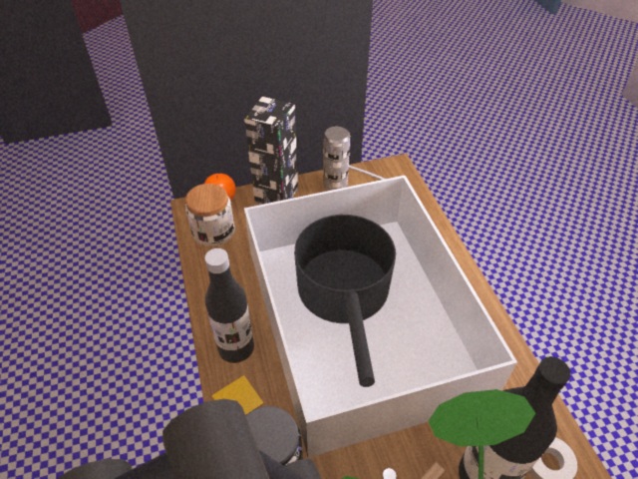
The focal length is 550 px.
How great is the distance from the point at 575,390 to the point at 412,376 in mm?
1025

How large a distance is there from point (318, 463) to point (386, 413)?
12.6cm

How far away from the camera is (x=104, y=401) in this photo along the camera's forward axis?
161.6 centimetres

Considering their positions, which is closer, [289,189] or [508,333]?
[508,333]

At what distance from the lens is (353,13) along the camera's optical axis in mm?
1268

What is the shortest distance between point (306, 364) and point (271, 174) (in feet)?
1.228

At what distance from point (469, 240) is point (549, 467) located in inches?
52.31

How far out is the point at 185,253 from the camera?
103.4 centimetres

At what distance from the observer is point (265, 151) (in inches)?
39.64

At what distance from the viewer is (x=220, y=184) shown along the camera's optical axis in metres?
1.081

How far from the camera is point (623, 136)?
2.460 meters

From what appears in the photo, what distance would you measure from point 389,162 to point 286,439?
710 mm

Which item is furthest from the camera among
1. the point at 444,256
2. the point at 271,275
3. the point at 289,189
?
the point at 289,189

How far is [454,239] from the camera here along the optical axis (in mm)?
1059

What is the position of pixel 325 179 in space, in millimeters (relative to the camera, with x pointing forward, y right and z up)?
(1131, 13, 125)

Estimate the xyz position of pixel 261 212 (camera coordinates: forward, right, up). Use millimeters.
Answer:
(959, -101, 48)

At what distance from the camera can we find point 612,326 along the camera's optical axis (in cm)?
178.8

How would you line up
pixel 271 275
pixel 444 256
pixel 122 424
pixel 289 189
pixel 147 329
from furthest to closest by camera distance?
pixel 147 329 > pixel 122 424 > pixel 289 189 > pixel 271 275 > pixel 444 256

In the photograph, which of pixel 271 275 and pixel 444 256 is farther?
pixel 271 275

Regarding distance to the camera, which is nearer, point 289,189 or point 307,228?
point 307,228

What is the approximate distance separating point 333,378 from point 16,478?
3.678ft

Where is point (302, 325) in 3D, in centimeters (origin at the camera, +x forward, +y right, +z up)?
(92.4, -2.8, -14.6)

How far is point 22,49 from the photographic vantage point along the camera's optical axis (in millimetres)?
2152
